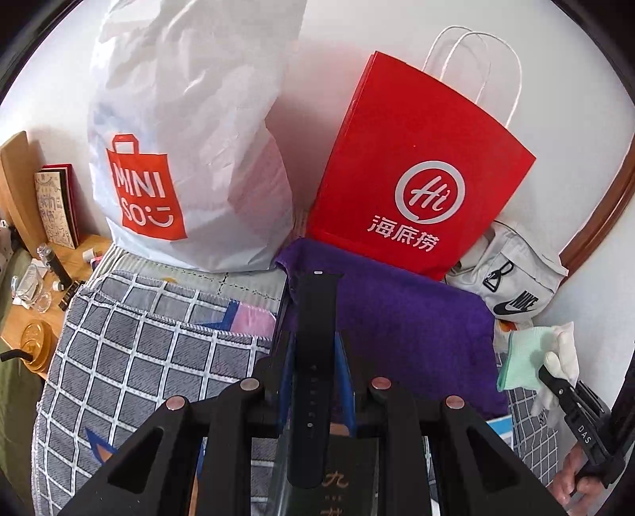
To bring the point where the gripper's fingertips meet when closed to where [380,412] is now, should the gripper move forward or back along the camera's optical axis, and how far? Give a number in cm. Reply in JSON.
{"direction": "back", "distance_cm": 6.0}

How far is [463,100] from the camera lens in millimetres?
152

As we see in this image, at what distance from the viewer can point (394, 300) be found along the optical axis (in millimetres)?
332

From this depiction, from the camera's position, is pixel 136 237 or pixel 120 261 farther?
pixel 120 261

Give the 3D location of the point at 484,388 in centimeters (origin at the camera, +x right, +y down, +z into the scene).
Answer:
(25.1, 16.6, 26.5)

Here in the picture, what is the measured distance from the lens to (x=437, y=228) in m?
0.275

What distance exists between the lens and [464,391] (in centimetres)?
26.7

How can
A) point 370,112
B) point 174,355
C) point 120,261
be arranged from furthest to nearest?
point 120,261 > point 174,355 > point 370,112

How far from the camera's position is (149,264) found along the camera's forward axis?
253 millimetres

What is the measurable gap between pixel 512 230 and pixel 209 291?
0.439 meters

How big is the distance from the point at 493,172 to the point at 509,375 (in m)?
0.221

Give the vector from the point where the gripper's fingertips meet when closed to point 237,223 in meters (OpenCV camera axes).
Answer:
(-0.067, -0.081, 0.075)

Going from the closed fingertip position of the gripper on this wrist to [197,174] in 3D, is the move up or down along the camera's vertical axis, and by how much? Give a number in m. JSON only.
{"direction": "up", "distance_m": 0.106}

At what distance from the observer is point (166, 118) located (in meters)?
0.110

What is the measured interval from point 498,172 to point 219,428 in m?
0.321

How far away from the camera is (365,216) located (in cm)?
27.8

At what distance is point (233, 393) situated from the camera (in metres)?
0.072

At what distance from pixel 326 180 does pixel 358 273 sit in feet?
0.434

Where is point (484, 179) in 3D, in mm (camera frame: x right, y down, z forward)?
(194, -110, 211)

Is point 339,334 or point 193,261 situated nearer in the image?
point 339,334

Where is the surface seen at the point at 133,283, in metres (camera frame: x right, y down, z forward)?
(-0.214, 0.008, 0.232)

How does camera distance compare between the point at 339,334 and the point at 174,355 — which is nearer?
the point at 339,334

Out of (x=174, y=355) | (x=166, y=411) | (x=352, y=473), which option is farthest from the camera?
(x=174, y=355)

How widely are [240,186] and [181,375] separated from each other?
0.602ft

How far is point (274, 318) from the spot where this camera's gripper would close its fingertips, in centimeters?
14.7

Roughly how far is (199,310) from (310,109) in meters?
0.286

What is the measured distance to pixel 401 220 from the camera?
27.2 cm
